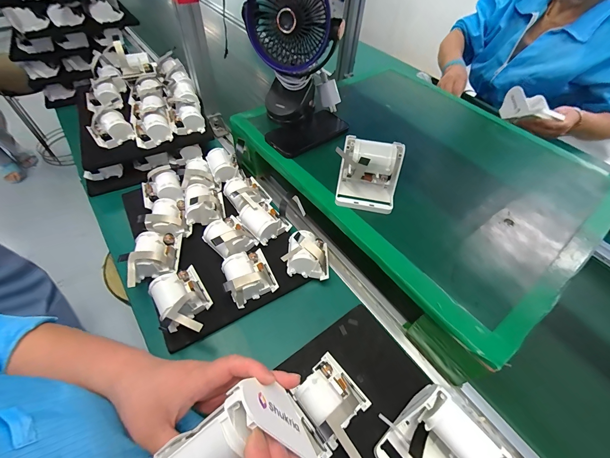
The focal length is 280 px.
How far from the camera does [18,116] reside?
172.6cm

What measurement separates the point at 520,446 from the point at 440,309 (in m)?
0.223

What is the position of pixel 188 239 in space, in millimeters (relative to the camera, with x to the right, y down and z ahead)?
(-208, 18, 509)

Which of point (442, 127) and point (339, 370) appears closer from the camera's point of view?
point (339, 370)

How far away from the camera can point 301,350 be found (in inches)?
16.09

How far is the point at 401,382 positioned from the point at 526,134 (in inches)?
22.96

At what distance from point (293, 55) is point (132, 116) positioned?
37.4 centimetres

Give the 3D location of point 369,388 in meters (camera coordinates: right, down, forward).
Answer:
(0.085, 0.212, 0.379)

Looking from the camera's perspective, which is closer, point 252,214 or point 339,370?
point 339,370

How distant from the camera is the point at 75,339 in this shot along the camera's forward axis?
309 millimetres

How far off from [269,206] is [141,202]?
25.0 cm

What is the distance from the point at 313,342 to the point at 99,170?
536mm

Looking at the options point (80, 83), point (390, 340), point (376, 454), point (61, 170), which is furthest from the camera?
point (61, 170)

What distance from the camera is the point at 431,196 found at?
0.782 metres

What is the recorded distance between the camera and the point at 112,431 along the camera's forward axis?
232 millimetres

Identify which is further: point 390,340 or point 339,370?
point 390,340

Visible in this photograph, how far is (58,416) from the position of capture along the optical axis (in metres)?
0.220

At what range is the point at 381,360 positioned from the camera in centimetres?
40.1

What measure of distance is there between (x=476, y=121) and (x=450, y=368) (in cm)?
57.6

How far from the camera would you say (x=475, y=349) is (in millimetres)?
324

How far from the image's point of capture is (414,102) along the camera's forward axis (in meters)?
0.742

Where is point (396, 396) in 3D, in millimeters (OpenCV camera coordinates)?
(120, 220, 373)

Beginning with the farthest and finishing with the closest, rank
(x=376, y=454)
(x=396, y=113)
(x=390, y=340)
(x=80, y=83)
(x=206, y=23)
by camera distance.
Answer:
(x=206, y=23) > (x=80, y=83) > (x=396, y=113) > (x=390, y=340) > (x=376, y=454)
